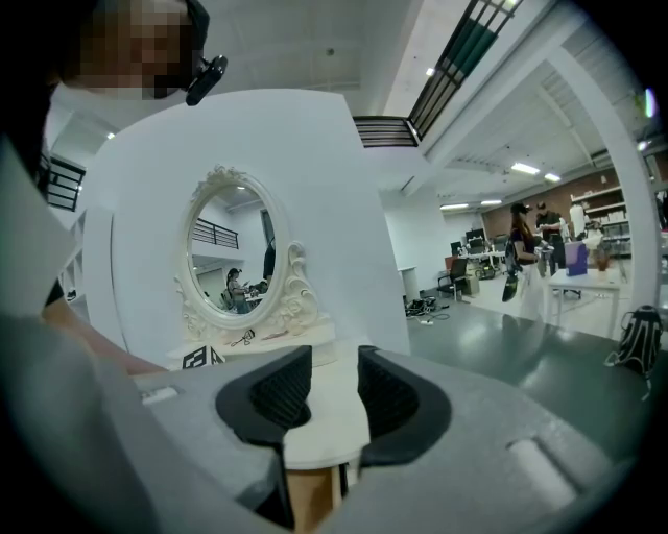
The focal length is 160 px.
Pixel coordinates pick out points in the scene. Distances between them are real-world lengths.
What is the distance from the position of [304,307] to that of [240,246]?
15.80 inches

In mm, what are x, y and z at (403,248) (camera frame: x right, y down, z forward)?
(1641, -445, 3592)

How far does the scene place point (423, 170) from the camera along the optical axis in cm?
236.9

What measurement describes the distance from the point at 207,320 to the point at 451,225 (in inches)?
229.57

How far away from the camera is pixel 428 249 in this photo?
3.65 m

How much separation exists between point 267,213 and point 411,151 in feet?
9.70

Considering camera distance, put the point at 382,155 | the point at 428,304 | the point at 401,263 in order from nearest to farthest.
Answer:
the point at 382,155, the point at 428,304, the point at 401,263

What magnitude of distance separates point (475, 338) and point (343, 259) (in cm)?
208.5

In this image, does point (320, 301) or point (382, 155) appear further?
point (382, 155)

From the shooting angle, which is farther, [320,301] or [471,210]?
[471,210]

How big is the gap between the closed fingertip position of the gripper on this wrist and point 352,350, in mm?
481

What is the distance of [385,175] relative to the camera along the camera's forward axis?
8.312ft

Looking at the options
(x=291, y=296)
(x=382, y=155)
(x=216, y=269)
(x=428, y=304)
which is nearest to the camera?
(x=291, y=296)

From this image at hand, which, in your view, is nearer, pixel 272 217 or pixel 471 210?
pixel 272 217

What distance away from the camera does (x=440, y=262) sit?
368.6 cm

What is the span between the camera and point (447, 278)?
3518 mm

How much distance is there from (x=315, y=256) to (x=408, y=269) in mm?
3034

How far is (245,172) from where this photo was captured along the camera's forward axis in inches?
22.71

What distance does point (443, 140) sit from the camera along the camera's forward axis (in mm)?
1739

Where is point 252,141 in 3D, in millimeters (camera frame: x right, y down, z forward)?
(-405, -614, 591)

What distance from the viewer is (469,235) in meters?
4.29

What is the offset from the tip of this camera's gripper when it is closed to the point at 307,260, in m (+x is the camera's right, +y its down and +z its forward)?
(-0.102, -0.080, 0.498)

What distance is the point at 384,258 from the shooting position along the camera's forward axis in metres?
0.63

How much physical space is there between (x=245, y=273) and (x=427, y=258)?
4.06m

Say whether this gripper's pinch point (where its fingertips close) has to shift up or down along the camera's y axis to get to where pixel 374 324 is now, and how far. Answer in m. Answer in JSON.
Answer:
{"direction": "down", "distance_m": 0.186}

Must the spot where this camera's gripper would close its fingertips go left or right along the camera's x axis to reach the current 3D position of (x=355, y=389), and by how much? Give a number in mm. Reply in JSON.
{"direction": "right", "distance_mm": 56}

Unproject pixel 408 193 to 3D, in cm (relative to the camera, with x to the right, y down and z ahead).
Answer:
(180.1, -181.5, 344.8)
